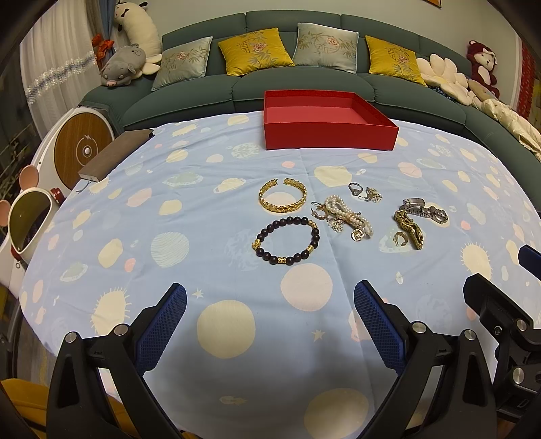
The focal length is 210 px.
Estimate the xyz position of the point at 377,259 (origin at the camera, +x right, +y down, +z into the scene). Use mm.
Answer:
(107, 33, 191)

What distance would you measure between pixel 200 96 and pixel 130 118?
1.524 ft

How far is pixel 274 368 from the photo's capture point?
0.14 m

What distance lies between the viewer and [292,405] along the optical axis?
11.4cm

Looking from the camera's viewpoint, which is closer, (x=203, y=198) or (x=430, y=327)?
(x=430, y=327)

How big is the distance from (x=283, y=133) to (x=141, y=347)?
325 mm

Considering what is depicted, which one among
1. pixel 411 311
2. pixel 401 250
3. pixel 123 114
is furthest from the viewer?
pixel 123 114

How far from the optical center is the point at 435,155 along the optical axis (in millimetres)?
322

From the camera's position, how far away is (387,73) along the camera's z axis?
35.72 inches

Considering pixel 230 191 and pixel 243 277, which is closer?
pixel 243 277

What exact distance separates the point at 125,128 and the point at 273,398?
1.40 m

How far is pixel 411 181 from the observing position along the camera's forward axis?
267 millimetres

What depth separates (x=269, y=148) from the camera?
33.1 centimetres

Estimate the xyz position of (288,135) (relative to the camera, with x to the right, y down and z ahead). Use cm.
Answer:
(2.7, -14.6, 31.2)

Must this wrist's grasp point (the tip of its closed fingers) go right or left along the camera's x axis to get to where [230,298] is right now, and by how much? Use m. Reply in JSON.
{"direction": "left", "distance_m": 0.037}

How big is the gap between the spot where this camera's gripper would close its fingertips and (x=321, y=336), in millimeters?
70

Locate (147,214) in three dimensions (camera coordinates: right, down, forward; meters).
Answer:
(-0.172, -0.017, 0.254)

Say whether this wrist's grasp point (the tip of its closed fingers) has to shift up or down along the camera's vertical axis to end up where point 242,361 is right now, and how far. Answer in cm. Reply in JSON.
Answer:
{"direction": "down", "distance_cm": 7.2}

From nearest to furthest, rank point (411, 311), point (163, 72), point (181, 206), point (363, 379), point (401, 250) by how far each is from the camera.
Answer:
point (363, 379) → point (411, 311) → point (401, 250) → point (181, 206) → point (163, 72)

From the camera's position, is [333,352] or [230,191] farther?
[230,191]

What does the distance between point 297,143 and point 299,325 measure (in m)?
0.28

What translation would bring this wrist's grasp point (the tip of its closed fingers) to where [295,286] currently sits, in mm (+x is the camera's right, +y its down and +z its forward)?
(22, 18, 51)

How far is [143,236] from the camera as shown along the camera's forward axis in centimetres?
23.0

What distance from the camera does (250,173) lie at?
0.966 feet

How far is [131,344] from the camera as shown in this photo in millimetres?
58

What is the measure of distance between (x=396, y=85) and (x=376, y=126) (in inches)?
36.20

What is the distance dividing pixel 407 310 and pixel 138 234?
0.32m
